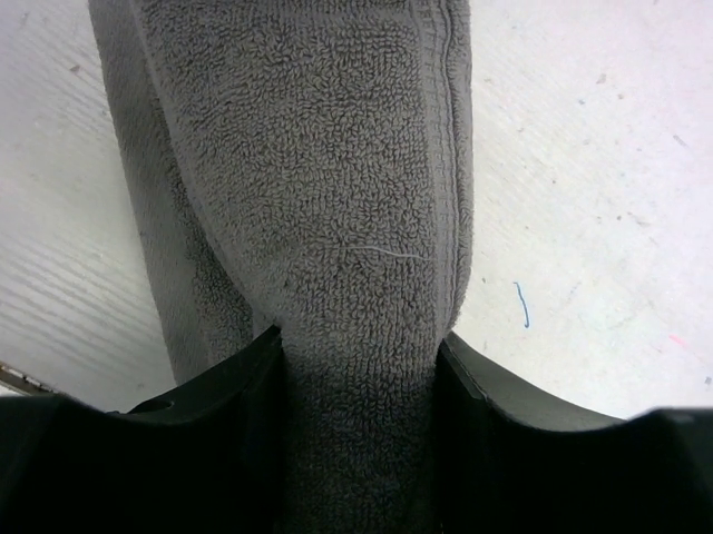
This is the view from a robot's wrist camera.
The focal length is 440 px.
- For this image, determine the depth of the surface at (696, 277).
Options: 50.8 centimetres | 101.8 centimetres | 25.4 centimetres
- 25.4 centimetres
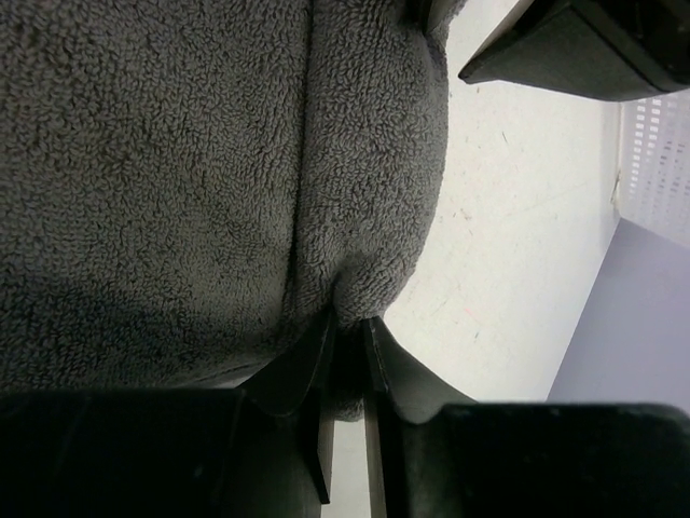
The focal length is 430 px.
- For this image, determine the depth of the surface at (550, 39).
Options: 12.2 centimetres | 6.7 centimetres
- 6.7 centimetres
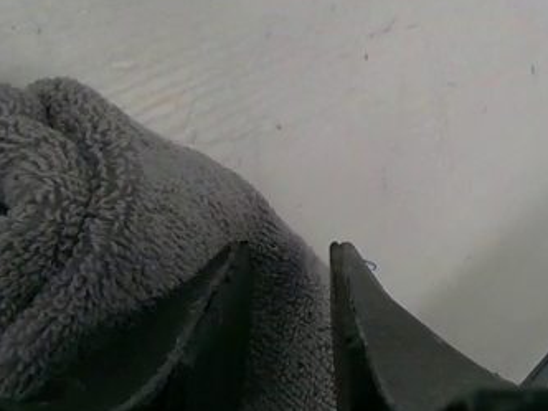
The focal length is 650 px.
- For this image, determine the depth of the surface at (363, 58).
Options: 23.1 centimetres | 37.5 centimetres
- 23.1 centimetres
